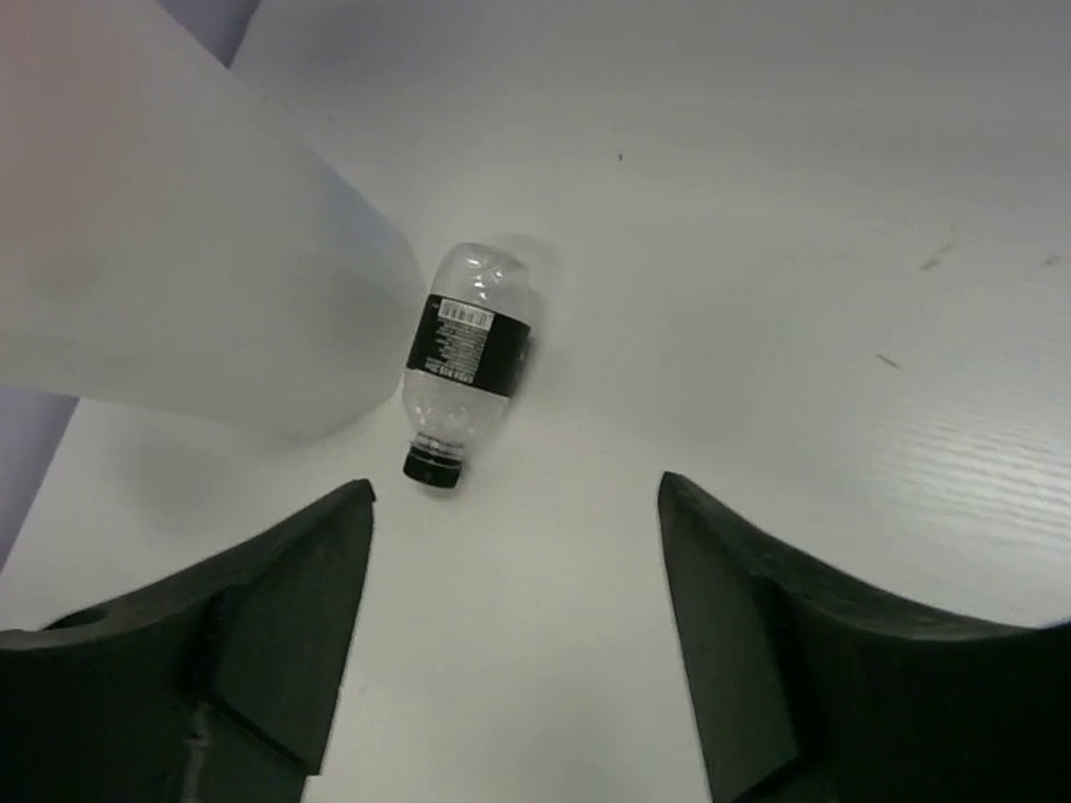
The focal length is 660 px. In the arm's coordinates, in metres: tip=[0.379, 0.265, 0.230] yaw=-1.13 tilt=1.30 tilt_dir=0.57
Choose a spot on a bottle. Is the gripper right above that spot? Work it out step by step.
Bottle: at (471, 343)
Going straight down, the gripper lands at: (722, 590)
Error right in the picture ≈ -0.104 m
Error up in the picture ≈ 0.130 m
Picture right, in the arm's axes = (cos(yaw), sin(yaw)) = (cos(-1.13), sin(-1.13)) = (0.427, -0.904)
Picture up, in the arm's axes = (-sin(yaw), cos(yaw)) = (0.904, 0.427)
Move = error right × picture right + error up × picture up = -0.104 × (0.427, -0.904) + 0.130 × (0.904, 0.427) = (0.073, 0.150) m
New position = tip + move = (0.379, 0.265) + (0.073, 0.150) = (0.452, 0.415) m
Distance to move = √(0.073² + 0.150²) = 0.167 m
Lined up (within 0.02 m)? 0.167 ≥ 0.02, so no
